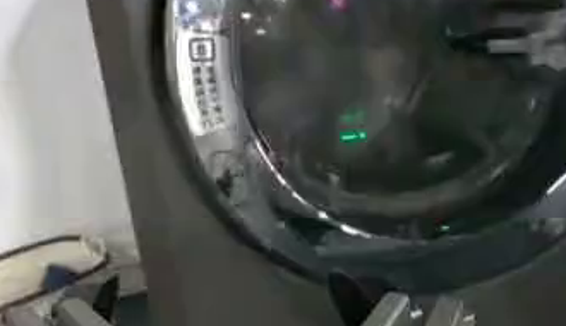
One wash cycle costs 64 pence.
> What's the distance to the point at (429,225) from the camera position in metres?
roughly 0.680 m
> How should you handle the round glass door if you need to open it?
Pull gently by its edge; don't knock the glass
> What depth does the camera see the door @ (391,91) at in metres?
roughly 0.689 m
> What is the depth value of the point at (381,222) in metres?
roughly 0.667 m
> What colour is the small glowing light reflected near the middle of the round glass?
Green
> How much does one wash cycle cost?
One wash cycle costs 64 pence.
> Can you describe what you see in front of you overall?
A dark grey appliance with a large round glass door, which looks like a front-loading washer or dryer, fills most of the view. The glass is shiny and full of reflections, and a label is stuck on the left of its rim. A pale surface is visible on the left, with a light-coloured item with a dark rim at the lower left and parts of grippers along the bottom edge.
